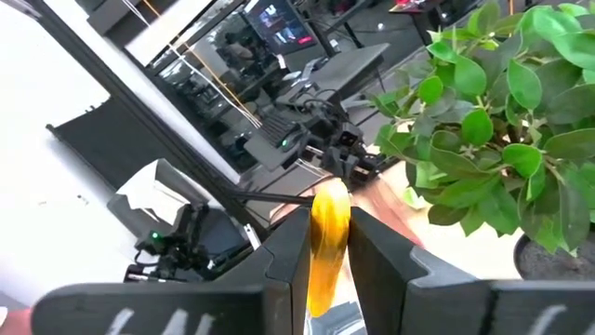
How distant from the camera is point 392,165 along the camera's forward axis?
902mm

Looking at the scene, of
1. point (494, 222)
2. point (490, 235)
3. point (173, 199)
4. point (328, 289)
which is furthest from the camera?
point (173, 199)

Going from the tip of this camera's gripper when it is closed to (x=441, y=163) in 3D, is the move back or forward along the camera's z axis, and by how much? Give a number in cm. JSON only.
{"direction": "forward", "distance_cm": 10.6}

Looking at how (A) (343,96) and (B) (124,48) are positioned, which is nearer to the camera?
(A) (343,96)

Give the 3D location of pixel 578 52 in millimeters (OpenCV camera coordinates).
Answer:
(175, -74, 190)

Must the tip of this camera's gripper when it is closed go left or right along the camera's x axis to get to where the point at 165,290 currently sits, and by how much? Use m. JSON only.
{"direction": "left", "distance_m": 0.027}

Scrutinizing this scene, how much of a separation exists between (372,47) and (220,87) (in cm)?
269.2

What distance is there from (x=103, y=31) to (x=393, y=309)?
3.949 meters

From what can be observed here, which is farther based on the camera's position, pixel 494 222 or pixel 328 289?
pixel 494 222

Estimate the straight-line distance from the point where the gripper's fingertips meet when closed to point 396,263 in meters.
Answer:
0.045

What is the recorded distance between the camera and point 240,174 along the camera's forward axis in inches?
161.86

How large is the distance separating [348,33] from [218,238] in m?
3.175

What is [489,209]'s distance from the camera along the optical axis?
226mm

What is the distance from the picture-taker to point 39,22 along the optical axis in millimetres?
639

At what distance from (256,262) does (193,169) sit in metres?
0.818

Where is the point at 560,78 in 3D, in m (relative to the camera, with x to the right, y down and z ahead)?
(0.164, -0.058, 0.192)

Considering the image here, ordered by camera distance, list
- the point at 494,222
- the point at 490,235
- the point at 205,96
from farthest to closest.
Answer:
the point at 205,96, the point at 490,235, the point at 494,222

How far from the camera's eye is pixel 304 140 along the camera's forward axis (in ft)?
2.295

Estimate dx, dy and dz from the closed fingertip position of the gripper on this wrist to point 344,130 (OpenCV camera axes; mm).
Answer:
(84, -107, 603)

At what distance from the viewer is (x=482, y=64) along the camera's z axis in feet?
0.769

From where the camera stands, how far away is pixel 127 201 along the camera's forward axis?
1815mm

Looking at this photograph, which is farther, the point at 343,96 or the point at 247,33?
the point at 247,33

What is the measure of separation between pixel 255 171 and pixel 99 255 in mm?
1853

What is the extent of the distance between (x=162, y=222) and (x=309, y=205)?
4.470ft

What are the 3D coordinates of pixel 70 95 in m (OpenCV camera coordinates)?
(-2.288, -0.713, 2.913)

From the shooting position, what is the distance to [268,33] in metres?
1.524

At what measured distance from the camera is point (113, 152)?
296.4 centimetres
